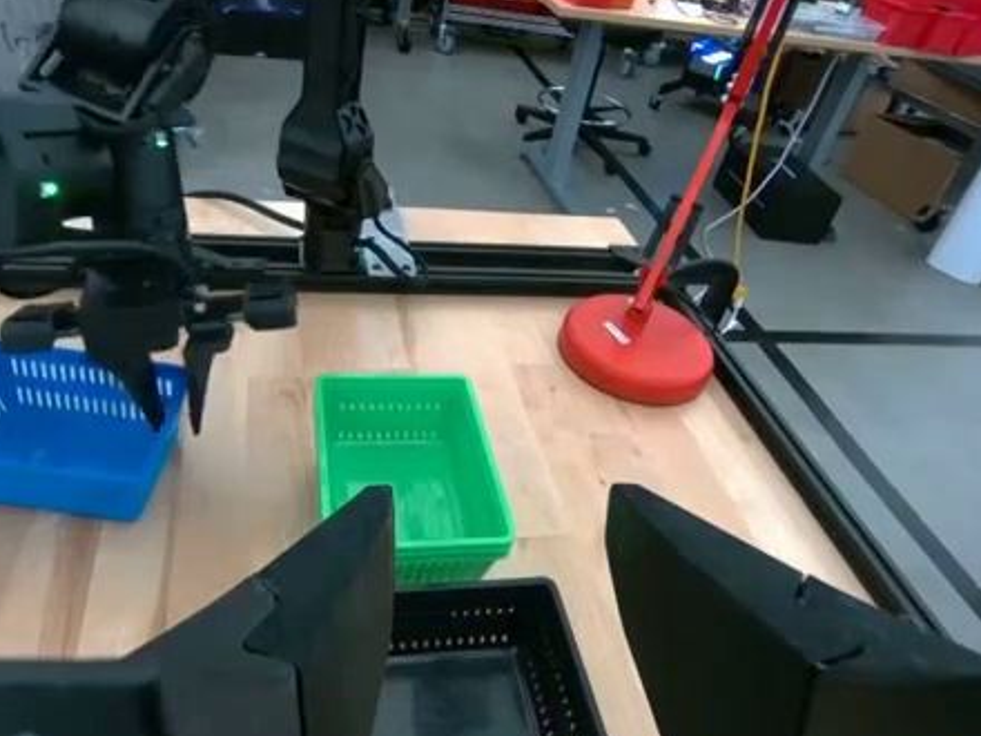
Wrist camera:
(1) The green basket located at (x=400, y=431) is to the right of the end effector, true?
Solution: No.
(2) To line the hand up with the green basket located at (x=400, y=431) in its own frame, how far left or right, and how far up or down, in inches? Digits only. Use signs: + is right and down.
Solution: (-1.4, 6.4)
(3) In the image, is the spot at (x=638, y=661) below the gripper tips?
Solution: Yes.
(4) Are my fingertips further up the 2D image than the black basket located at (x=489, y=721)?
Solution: Yes.
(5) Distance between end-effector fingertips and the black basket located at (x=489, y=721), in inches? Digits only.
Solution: 13.2
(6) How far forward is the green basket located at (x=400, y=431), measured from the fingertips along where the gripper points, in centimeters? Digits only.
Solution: 39.6
